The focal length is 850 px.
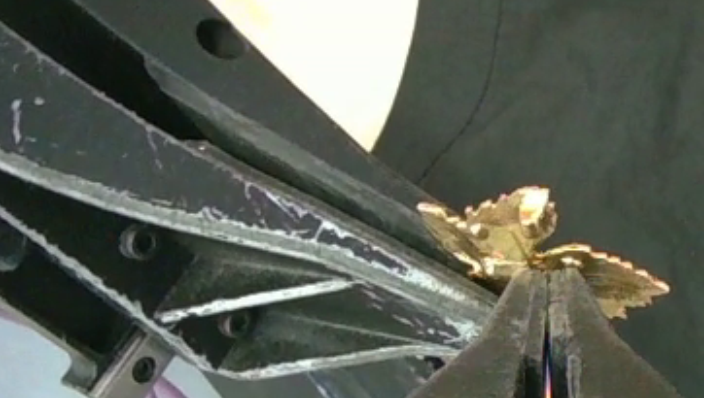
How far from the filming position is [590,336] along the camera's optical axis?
104 millimetres

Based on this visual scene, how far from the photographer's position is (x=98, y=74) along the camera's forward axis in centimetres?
16.8

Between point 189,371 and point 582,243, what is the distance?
310mm

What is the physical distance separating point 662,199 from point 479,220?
0.169m

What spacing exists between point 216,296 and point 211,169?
1.33 inches

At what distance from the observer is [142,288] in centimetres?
18.5

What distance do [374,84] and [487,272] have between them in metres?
0.287

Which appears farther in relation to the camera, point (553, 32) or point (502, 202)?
point (553, 32)

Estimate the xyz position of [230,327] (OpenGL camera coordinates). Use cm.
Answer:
(-2.5, -2.8, -19.5)

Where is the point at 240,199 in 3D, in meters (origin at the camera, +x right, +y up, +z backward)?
(-0.018, 0.000, -0.156)

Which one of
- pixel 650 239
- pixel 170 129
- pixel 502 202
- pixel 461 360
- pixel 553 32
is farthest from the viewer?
pixel 553 32

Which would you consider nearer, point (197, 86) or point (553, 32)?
point (197, 86)

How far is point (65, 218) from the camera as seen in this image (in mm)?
173

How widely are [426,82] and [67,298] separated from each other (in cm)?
23.4

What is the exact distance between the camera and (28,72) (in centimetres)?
15.5

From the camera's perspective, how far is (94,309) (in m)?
0.195

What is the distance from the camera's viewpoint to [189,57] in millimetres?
166

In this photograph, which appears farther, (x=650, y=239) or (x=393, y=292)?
(x=650, y=239)

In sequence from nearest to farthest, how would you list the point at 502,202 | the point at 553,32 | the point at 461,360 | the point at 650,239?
1. the point at 461,360
2. the point at 502,202
3. the point at 650,239
4. the point at 553,32

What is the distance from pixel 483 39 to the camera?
0.369m

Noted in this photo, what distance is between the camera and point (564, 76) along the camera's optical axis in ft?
1.110

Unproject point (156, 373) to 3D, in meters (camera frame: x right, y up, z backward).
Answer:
(-0.042, -0.039, -0.203)

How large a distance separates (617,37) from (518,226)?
0.203 metres
